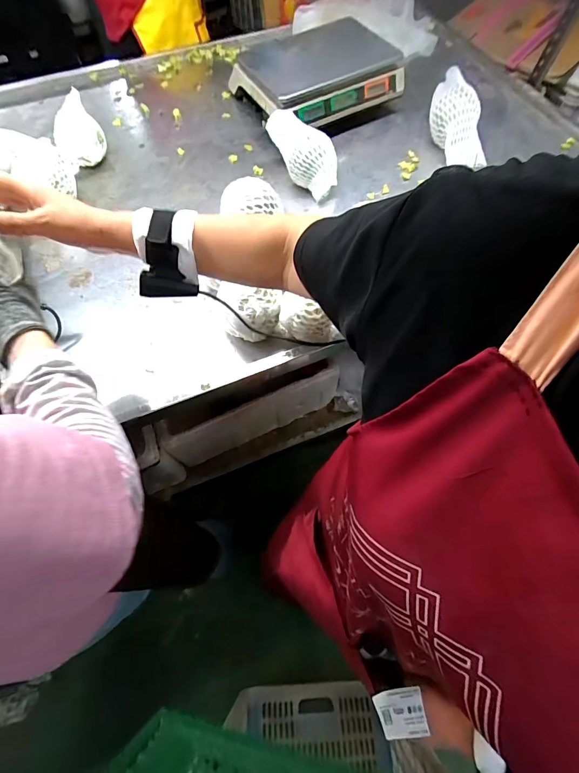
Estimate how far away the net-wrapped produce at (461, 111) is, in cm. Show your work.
Endpoints: (451, 67), (460, 165)
Real size ≈ 22.4 cm
Size in pixels = sqrt((460 - 451)^2 + (165 - 67)^2) = 98 px
Focal length ≈ 360 px
Depth = focal length * real size / size in pixels = 360 * 22.4 / 98 = 82.3 cm
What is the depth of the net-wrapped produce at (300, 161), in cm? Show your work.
Endpoints: (277, 109), (323, 200)
Real size ≈ 21.5 cm
Size in pixels = sqrt((323 - 277)^2 + (200 - 109)^2) = 102 px
Depth = focal length * real size / size in pixels = 360 * 21.5 / 102 = 75.9 cm
